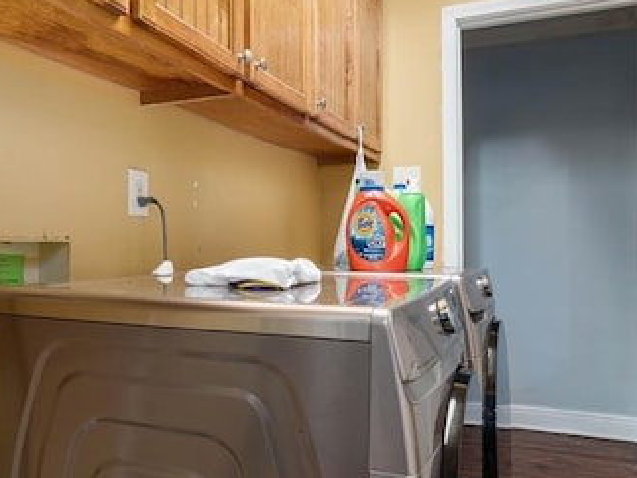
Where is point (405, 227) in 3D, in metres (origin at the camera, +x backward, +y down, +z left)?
(-1.53, -0.03, -0.24)

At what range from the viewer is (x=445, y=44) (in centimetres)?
242

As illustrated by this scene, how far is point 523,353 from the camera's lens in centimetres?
326

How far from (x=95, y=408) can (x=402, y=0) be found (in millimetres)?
2264

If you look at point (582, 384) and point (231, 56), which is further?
point (582, 384)

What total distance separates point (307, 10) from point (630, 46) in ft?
7.69

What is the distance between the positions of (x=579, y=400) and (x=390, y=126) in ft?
6.41

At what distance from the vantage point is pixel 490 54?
3.38m

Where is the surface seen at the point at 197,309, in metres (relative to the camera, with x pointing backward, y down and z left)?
(-0.75, 0.10, 0.17)

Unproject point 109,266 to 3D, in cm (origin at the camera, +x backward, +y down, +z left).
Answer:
(-128, 7, 51)

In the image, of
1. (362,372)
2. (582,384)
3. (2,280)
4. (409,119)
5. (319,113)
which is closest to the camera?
(362,372)

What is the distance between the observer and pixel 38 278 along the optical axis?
1134 mm

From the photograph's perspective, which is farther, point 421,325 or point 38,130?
point 38,130

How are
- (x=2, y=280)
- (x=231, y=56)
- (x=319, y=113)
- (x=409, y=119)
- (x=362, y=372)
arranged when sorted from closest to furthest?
1. (x=362, y=372)
2. (x=2, y=280)
3. (x=231, y=56)
4. (x=319, y=113)
5. (x=409, y=119)

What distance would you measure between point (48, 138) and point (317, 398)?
2.70 ft

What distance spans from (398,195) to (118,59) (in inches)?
36.4

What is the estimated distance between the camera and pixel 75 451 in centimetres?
82

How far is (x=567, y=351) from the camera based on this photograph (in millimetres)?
3188

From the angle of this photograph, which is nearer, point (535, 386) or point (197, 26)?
point (197, 26)

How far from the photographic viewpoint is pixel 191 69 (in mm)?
1159

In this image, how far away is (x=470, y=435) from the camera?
4.02 ft

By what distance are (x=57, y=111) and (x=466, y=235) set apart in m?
2.64

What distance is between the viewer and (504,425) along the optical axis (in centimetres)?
179
